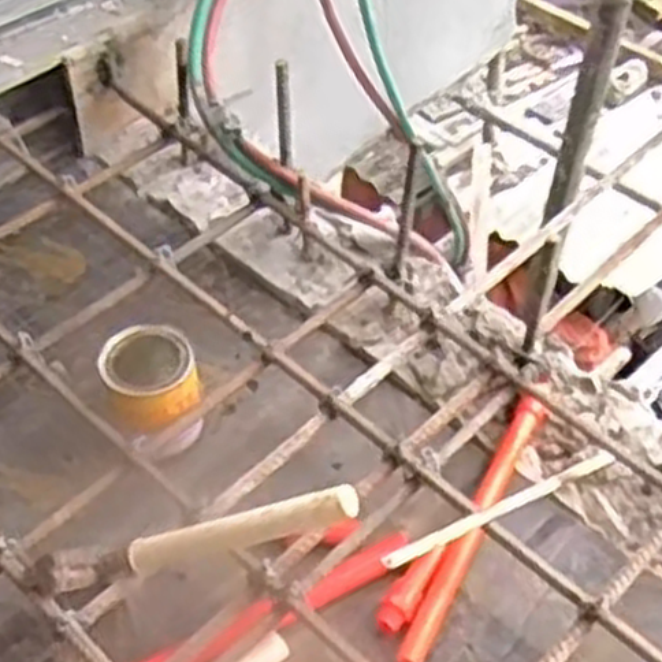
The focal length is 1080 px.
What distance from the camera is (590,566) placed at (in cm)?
96.7

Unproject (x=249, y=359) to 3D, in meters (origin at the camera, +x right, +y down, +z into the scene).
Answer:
(-0.082, 0.028, 1.101)

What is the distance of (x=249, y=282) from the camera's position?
1.163 meters

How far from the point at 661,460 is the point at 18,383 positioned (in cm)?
64.3

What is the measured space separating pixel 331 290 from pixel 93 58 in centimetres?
42.0

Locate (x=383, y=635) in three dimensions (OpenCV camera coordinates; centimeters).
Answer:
(4.5, 25.9, 93.0)

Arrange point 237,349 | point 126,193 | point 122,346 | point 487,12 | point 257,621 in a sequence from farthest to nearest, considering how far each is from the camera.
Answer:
point 487,12 > point 126,193 > point 237,349 > point 122,346 > point 257,621

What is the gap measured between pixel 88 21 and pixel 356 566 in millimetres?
750

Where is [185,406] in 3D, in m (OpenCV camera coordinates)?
(-0.134, 0.070, 1.005)

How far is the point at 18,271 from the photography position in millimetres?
1223

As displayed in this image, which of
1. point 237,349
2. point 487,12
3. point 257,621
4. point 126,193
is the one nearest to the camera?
point 257,621

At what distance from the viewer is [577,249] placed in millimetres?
2858

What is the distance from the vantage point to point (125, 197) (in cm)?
130.4

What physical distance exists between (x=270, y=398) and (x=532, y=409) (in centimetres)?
25.9

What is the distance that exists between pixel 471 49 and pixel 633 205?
1.061 meters

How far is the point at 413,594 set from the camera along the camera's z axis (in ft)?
3.036

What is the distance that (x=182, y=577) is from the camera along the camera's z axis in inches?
38.39

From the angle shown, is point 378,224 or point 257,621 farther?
point 378,224

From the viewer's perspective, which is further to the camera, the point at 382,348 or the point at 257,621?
the point at 382,348

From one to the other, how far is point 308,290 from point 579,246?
6.014 feet

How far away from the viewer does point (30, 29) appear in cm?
125.7

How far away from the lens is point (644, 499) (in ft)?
3.305

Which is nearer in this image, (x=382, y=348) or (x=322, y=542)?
(x=322, y=542)
